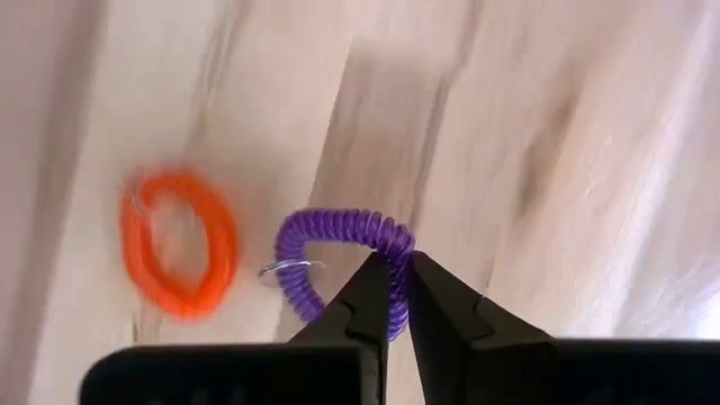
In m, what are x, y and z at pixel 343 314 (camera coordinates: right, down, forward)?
(-0.004, 0.020, 0.068)

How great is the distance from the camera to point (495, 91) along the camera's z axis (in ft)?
0.456

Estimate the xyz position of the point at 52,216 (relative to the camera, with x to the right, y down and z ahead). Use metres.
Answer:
(-0.120, 0.005, 0.139)

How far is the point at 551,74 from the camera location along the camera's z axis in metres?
0.139

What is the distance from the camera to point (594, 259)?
14.6 centimetres

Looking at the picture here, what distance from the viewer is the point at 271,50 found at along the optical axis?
0.136m

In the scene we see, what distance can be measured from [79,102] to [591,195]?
19.9cm

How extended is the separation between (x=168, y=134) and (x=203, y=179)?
21mm

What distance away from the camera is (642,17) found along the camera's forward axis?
0.138 meters

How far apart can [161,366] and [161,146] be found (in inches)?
4.85

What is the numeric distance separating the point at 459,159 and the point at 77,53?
0.486ft

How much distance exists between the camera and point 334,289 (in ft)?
0.461

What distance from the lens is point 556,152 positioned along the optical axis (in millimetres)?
141

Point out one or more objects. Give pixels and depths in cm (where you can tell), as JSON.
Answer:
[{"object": "orange keychain", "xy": [179, 258], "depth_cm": 13.8}, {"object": "purple spring keychain", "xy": [342, 258], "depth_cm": 13.8}, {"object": "ring", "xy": [396, 258]}]

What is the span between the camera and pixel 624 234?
0.145 metres
